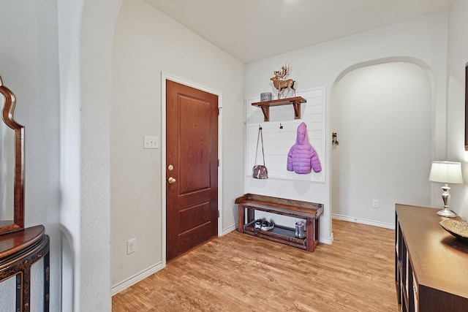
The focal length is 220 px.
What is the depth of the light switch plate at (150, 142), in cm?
209.0
